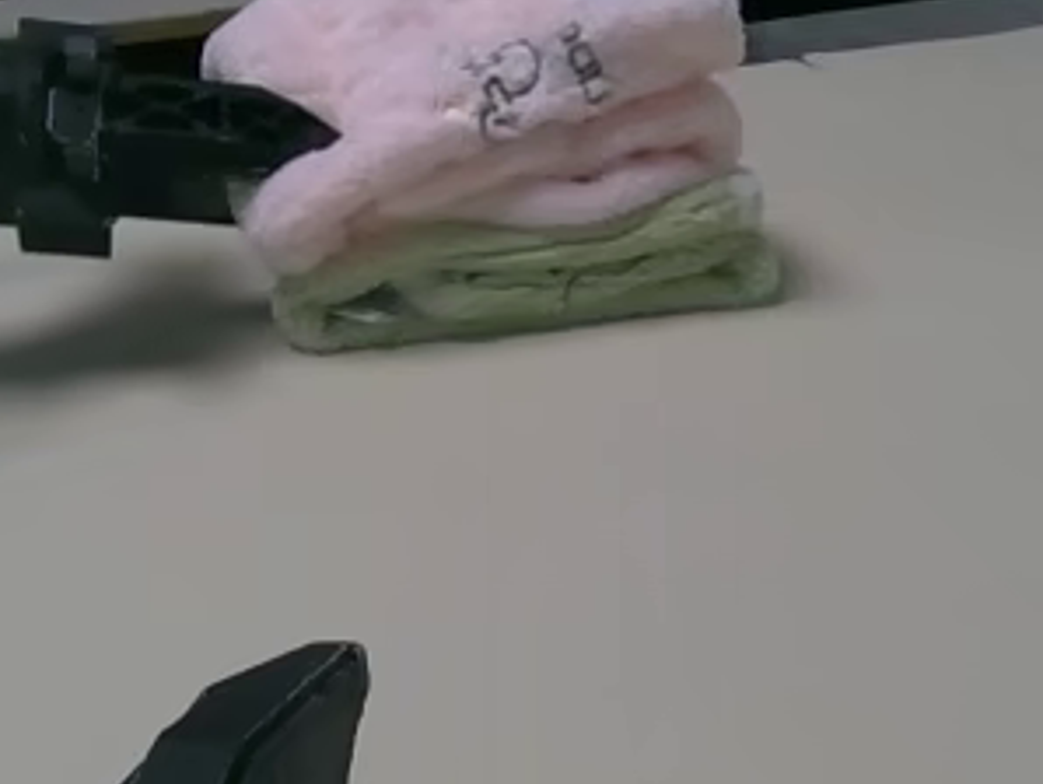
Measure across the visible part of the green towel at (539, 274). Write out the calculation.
Real span ≈ 17.4 cm
Edge pixels: (279, 320), (762, 236)
Span in the image = sqrt((762 - 279)^2 + (320 - 236)^2) = 490 px
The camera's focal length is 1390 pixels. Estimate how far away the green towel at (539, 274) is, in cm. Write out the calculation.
Distance from the camera = focal length * real span / span in the image = 1390 * 17.4 / 490 = 49.4 cm
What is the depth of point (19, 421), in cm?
44.5
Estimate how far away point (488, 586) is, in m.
0.341
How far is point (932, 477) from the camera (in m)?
0.377
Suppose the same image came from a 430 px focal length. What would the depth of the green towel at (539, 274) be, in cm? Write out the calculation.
Distance from the camera = focal length * real span / span in the image = 430 * 17.4 / 490 = 15.3 cm
